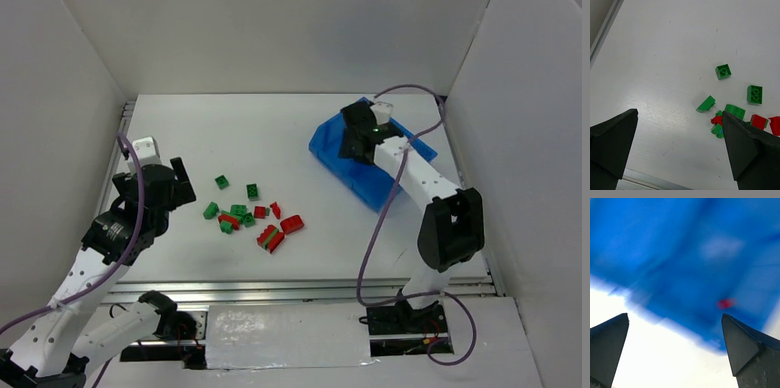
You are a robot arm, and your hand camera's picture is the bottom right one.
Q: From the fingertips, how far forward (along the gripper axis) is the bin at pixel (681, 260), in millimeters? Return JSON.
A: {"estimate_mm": 145}
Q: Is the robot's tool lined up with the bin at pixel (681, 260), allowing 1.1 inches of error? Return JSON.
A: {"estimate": false}
